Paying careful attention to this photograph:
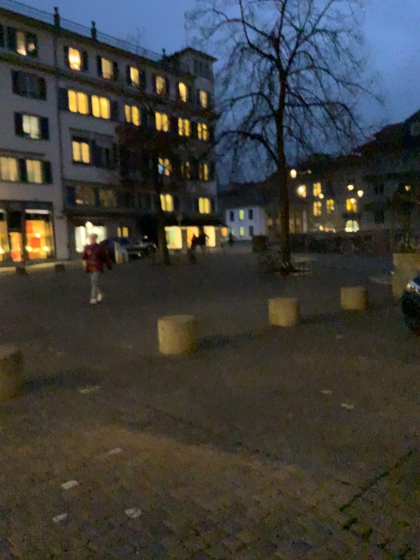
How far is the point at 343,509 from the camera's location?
2.39 m

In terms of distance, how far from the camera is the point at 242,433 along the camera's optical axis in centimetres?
341

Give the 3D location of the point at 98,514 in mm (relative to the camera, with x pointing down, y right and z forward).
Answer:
(1206, -556, 2357)

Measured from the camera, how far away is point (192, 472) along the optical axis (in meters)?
2.79

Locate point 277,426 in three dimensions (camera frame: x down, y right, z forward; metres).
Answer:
(1.15, 0.52, 3.53)

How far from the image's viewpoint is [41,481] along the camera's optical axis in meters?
2.72

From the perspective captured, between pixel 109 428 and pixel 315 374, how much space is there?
2.32m

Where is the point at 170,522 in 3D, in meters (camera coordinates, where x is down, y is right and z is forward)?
(1.20, -0.19, 2.27)

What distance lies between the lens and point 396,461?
2.89 metres

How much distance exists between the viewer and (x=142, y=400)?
13.6 feet

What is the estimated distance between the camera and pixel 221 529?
7.29ft

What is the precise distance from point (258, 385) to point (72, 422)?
1802 millimetres

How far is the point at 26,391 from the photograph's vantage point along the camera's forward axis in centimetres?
438

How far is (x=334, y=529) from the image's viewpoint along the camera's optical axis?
2.23 meters
